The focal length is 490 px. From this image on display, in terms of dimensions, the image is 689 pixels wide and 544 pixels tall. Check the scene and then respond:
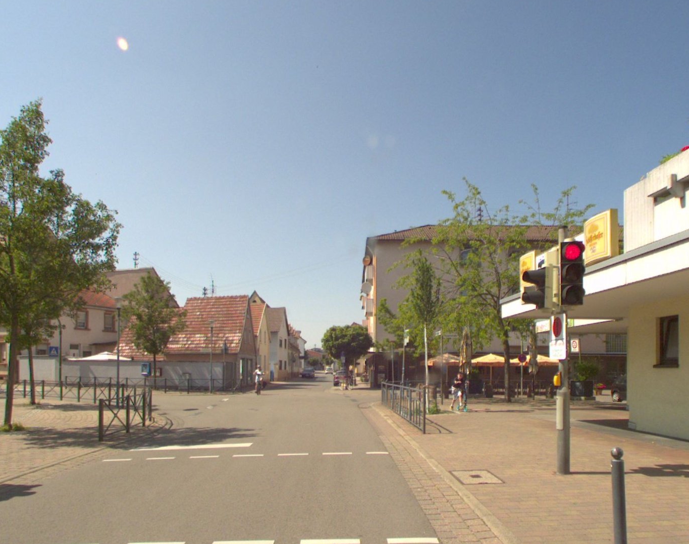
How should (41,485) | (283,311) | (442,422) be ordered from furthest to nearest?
(283,311)
(442,422)
(41,485)

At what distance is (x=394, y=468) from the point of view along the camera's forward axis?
6676mm

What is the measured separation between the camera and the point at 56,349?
118 feet

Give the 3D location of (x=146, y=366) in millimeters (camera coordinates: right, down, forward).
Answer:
(-14219, 6684, 34041)

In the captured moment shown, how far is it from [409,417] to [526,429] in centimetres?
307

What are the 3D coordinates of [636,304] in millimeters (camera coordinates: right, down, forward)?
(6268, 744, 10721)

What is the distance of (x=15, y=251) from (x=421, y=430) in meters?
10.2

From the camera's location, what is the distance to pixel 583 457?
22.9 ft

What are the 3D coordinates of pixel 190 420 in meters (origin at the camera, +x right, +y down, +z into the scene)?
(-5.10, 4.81, 15.36)

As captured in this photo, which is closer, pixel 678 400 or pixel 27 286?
pixel 678 400

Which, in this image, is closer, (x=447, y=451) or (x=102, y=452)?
(x=447, y=451)

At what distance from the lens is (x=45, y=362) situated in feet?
121

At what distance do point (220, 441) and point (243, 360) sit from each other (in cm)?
3057

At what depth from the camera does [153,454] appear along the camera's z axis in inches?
332

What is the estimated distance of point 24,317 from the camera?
1216cm

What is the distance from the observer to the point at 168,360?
38.5 metres

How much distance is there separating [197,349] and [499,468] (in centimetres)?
3471

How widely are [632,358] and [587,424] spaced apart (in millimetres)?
1793

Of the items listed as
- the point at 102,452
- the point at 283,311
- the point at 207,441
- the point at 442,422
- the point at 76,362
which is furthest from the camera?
the point at 283,311

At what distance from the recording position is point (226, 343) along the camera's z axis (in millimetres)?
33296

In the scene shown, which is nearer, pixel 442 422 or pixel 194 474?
pixel 194 474

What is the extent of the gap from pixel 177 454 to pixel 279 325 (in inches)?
1967

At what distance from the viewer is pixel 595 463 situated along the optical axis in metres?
6.60
